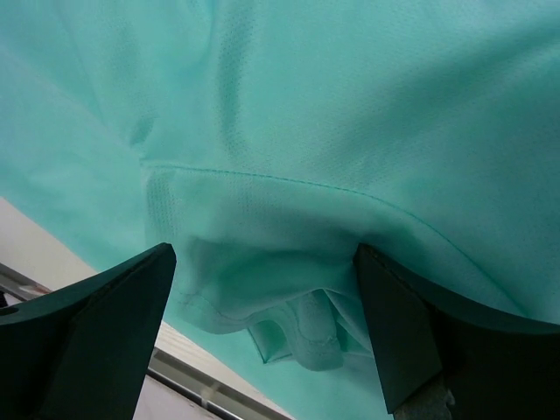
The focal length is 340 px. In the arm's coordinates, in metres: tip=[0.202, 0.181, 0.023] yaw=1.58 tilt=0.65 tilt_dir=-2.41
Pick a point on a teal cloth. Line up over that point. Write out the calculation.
Teal cloth: pixel (263, 136)
Spot straight below the gripper: (277, 242)
Gap right in the picture ~ -0.009 m
Gap up in the picture ~ 0.047 m
Picture right, in the arm's axes = (cos(yaw), sin(yaw)) = (cos(1.58), sin(1.58)) = (-0.009, 1.000)
Picture up, in the arm's axes = (-sin(yaw), cos(yaw)) = (-1.000, -0.009)
Move = gap right * picture right + gap up * picture up = -0.009 * (-0.009, 1.000) + 0.047 * (-1.000, -0.009) = (-0.047, -0.009) m
New position = tip + move = (0.202, 0.181) + (-0.047, -0.009) = (0.155, 0.172) m
Distance to move = sqrt((-0.047)**2 + (-0.009)**2) = 0.048 m
Lined up before the move (within 0.02 m)? 0.048 >= 0.02, so no
